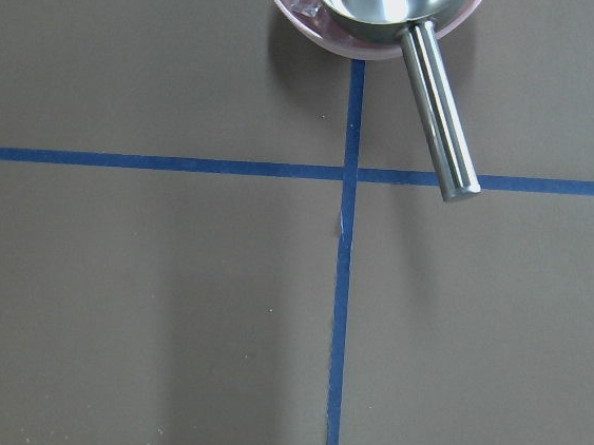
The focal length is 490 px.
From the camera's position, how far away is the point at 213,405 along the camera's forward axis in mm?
364

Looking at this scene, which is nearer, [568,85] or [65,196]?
[568,85]

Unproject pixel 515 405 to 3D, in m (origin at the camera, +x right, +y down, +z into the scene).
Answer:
(0.156, 0.131, 0.345)

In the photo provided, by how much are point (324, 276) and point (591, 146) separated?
8.33 inches

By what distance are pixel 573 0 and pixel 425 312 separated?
0.247 meters

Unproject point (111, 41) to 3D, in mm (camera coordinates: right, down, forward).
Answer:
(-141, -137, 372)

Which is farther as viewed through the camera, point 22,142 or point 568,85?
point 22,142

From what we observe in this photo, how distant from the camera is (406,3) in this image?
0.270m

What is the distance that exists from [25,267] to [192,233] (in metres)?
0.132

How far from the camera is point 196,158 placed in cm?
36.5

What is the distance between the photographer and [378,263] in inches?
13.92

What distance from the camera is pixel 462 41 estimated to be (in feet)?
1.144

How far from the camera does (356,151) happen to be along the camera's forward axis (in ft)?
1.166

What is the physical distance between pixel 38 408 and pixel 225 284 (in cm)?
17.3

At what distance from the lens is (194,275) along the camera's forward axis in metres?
0.365

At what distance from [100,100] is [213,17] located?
0.347 ft

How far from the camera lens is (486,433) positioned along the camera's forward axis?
1.135 feet

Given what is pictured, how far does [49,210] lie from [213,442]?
21.4cm

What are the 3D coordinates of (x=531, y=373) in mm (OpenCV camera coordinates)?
(167, 108, 344)

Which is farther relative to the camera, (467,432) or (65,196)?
(65,196)

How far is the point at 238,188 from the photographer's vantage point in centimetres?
36.3
